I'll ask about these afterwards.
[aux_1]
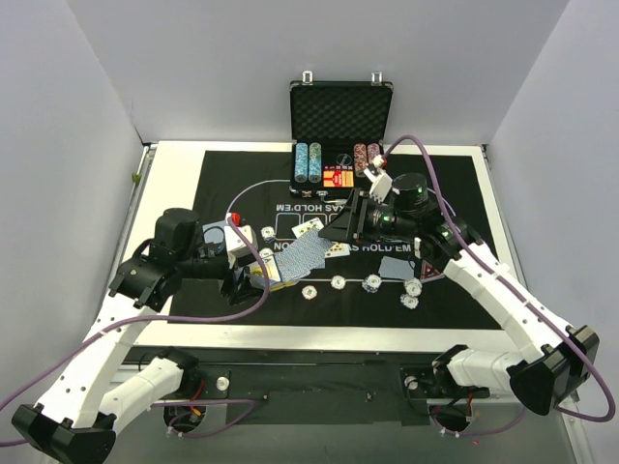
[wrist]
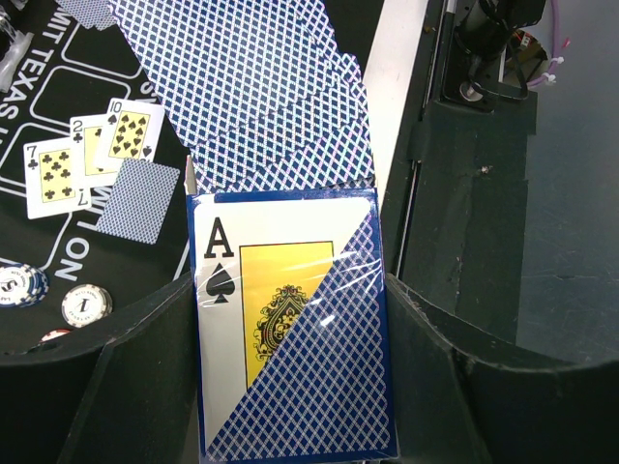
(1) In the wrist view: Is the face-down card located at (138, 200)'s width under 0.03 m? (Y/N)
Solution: N
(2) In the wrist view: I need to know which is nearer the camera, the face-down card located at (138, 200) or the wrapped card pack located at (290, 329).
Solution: wrapped card pack
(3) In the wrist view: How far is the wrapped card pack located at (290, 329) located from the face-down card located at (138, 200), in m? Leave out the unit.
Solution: 0.334
